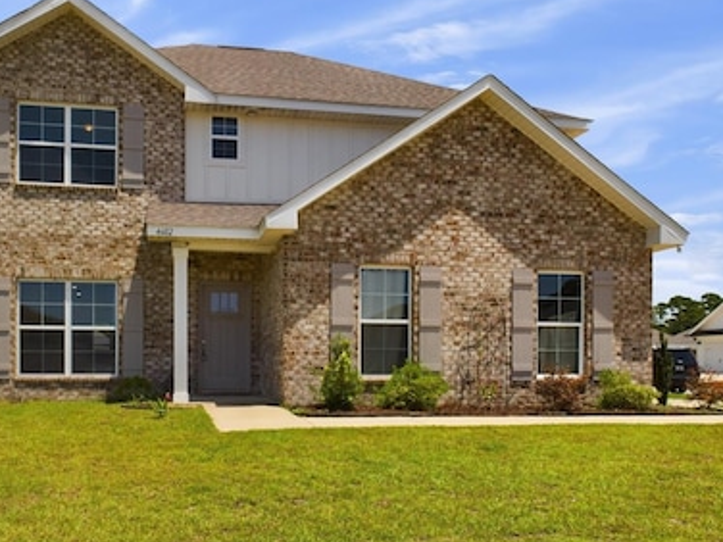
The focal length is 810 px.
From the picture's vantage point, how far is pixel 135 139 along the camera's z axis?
15.1m

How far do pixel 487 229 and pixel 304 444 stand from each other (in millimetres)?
6539

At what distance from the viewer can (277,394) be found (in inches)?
562

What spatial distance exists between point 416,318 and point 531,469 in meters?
5.95

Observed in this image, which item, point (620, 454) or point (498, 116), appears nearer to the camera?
point (620, 454)

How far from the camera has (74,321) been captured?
587 inches

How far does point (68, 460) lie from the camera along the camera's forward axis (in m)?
8.53

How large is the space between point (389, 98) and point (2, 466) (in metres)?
11.6

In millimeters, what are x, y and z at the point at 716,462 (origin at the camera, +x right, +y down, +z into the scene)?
(3774, 2031, 9442)

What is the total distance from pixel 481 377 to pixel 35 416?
7527 mm

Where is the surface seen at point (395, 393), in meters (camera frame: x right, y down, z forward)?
(0.52, 1.99, 13.67)

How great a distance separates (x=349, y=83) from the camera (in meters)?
17.9

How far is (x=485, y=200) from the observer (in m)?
14.8

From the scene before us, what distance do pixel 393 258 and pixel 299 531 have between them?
852 cm

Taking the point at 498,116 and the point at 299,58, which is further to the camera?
the point at 299,58

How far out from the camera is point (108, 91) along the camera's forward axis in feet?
49.1

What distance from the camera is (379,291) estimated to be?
1435cm

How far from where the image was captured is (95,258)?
14909mm

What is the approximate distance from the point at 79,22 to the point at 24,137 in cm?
249

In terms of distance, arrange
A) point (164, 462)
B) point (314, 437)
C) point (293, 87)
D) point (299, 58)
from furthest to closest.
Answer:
point (299, 58), point (293, 87), point (314, 437), point (164, 462)

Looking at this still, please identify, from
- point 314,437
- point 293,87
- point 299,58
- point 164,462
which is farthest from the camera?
point 299,58

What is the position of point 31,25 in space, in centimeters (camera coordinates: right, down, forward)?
(-619, -461, 1439)
